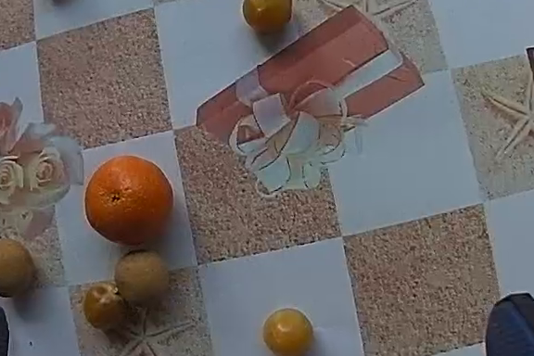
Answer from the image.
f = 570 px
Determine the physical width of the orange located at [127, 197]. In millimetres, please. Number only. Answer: 38
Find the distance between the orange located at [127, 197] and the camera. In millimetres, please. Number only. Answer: 232
